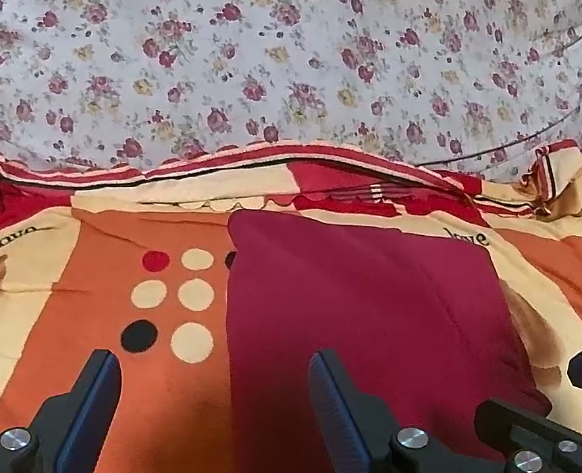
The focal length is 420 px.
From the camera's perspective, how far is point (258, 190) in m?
0.49

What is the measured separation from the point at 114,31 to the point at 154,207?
9.83 inches

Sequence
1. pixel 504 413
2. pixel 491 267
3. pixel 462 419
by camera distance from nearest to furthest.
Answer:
pixel 504 413 → pixel 462 419 → pixel 491 267

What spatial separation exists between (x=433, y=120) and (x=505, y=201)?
156 millimetres

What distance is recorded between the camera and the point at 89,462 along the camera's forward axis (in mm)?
76

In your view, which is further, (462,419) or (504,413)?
(462,419)

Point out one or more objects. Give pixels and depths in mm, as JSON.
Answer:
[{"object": "floral quilt", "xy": [216, 34], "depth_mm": 476}, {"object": "dark red garment", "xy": [364, 338], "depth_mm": 232}]

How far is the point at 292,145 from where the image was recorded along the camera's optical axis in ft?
1.66

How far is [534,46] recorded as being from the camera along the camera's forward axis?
1.895ft

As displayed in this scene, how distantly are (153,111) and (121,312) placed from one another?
11.14 inches

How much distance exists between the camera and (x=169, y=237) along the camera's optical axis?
0.40m

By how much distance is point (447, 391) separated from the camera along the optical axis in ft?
0.68

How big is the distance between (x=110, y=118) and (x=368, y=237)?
36.3 cm

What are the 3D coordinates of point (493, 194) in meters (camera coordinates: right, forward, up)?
(0.296, 0.549, 0.060)

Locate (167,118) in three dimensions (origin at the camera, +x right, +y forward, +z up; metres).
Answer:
(-0.148, 0.481, 0.147)

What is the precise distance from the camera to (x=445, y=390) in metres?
0.21

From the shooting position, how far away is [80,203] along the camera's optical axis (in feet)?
1.44

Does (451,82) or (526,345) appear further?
(451,82)
